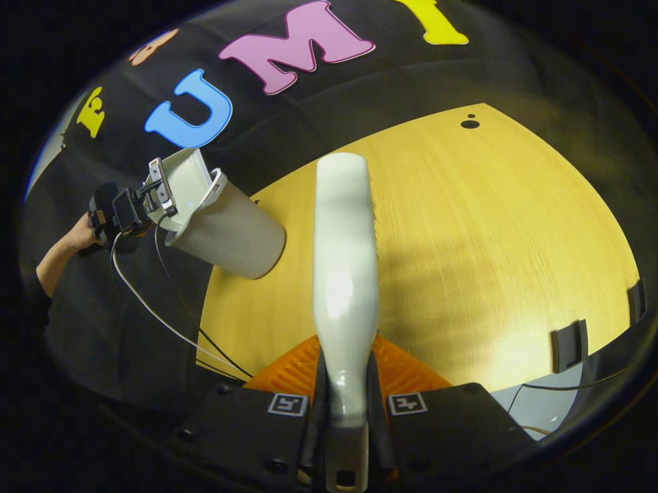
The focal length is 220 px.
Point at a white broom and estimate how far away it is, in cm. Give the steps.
Pixel: (344, 274)
Edge pixels: (314, 322), (376, 322)
Size in pixels = 376 - 314 = 62 px
Actual size ≈ 3.0 cm
Depth = focal length × actual size / size in pixels = 220 × 3.0 / 62 = 10.6 cm
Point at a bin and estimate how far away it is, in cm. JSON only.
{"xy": [232, 232], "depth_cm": 41.9}
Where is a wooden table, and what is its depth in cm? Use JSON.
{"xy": [489, 253], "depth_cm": 26.8}
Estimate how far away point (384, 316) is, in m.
0.31
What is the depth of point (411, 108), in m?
0.50
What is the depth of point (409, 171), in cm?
43.5
